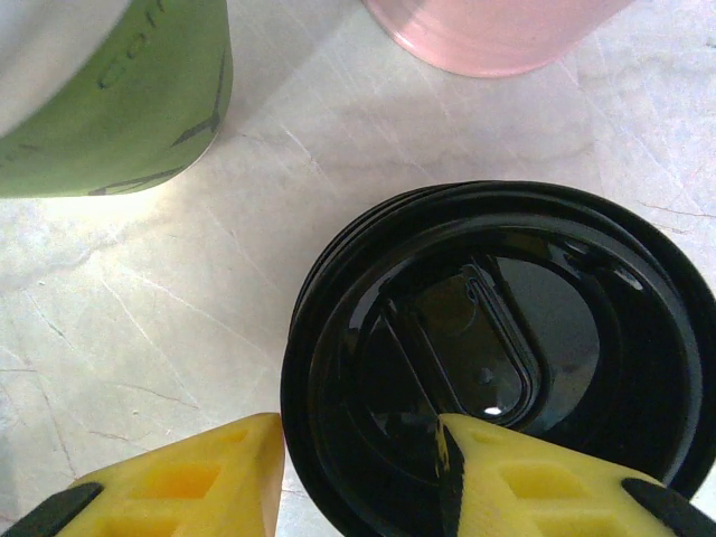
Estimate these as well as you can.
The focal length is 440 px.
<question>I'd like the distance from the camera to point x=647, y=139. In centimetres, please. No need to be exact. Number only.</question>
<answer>15</answer>
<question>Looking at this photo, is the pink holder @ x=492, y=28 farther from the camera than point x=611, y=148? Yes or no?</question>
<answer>no</answer>
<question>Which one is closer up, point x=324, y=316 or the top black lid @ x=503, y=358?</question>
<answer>point x=324, y=316</answer>
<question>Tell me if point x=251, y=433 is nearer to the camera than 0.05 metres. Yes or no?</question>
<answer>no</answer>
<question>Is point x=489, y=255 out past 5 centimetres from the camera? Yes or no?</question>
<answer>yes</answer>
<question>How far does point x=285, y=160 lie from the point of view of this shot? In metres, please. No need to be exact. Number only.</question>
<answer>0.13</answer>
